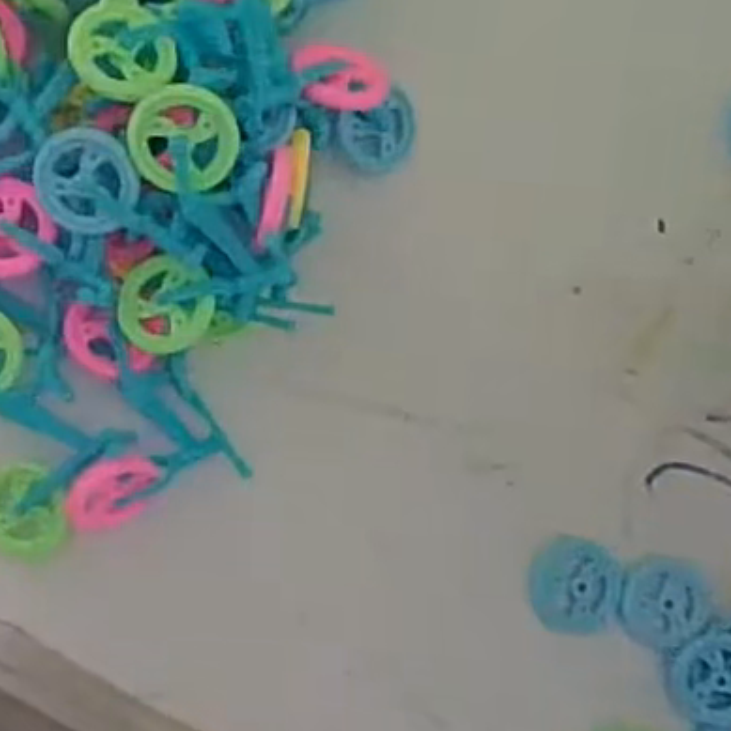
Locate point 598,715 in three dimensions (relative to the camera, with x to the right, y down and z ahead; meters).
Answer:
(0.075, 0.114, 0.381)

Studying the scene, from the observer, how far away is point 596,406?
0.398m

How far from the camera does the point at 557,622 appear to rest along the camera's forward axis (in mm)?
382

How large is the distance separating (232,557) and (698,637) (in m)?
0.166

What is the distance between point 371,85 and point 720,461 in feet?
0.564

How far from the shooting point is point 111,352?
13.56 inches

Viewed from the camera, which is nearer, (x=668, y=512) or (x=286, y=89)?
(x=286, y=89)

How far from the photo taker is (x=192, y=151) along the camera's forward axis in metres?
0.307

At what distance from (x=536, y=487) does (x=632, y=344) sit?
0.058 m

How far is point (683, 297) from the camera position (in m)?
0.396

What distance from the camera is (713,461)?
397 millimetres

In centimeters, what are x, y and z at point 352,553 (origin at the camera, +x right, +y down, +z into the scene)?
(-0.6, 7.0, 42.4)

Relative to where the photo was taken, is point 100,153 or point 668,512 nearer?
point 100,153

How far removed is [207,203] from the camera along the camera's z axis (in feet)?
1.037

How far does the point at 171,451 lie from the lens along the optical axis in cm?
34.9

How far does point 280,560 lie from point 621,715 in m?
0.130

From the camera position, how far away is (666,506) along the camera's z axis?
17.66 inches

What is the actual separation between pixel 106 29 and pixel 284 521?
199mm

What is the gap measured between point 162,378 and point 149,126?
82 mm

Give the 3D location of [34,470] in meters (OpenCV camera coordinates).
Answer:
(-0.101, 0.032, 0.337)
